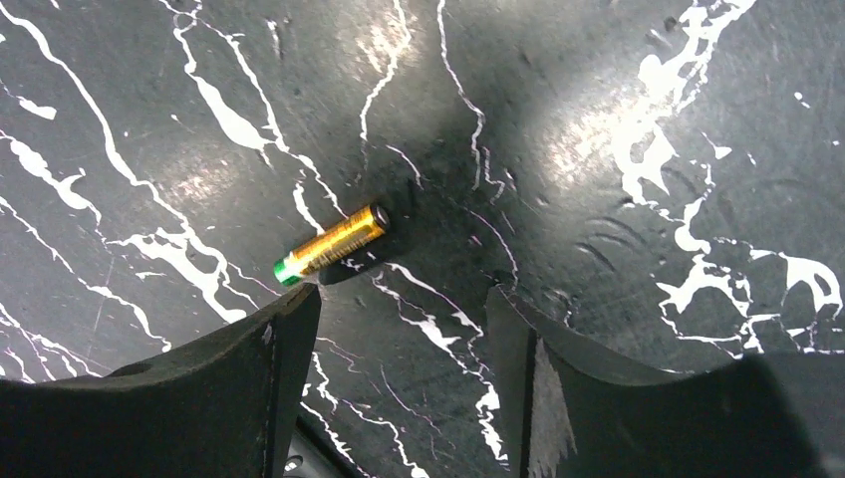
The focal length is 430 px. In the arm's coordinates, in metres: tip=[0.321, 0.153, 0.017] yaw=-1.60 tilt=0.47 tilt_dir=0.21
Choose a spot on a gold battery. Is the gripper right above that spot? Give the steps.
Gold battery: pixel (353, 233)
Where the gripper would land: (402, 286)
Offset right in the image ~ -0.015 m
Offset up in the image ~ 0.024 m
Image right, in the arm's axes = (cos(yaw), sin(yaw)) = (cos(-1.60), sin(-1.60)) = (-0.029, -1.000)
Image up, in the arm's axes = (-sin(yaw), cos(yaw)) = (1.000, -0.029)
Move = offset right * image right + offset up * image up = -0.015 * (-0.029, -1.000) + 0.024 * (1.000, -0.029) = (0.024, 0.014) m
Target = tip + move = (0.321, 0.153) + (0.024, 0.014) = (0.345, 0.167) m
Length of the move = sqrt(0.024**2 + 0.014**2) = 0.028 m
Lined up (within 0.02 m)? 0.028 >= 0.02, so no
